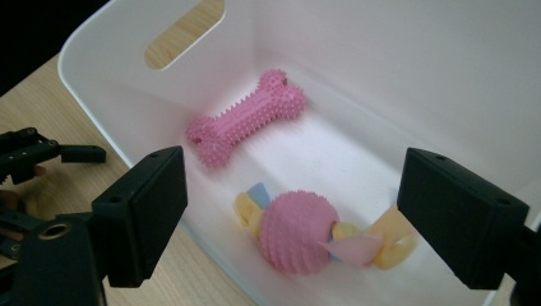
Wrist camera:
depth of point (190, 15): 386 mm.
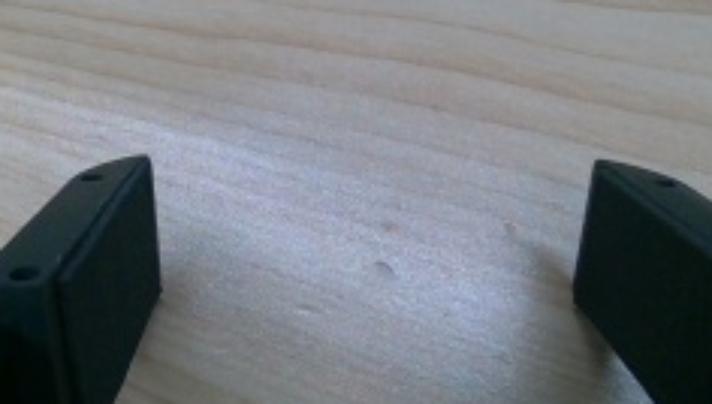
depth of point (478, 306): 105 mm.
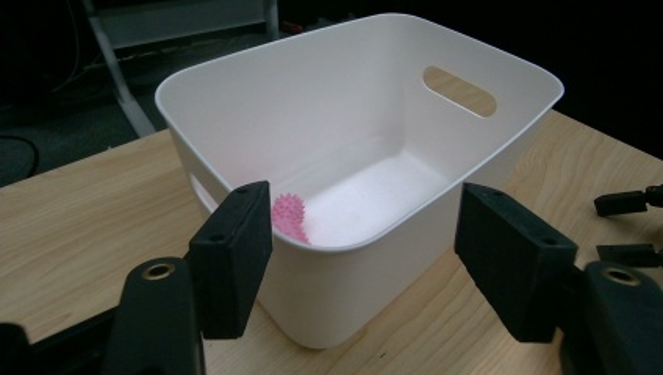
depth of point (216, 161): 281 mm.
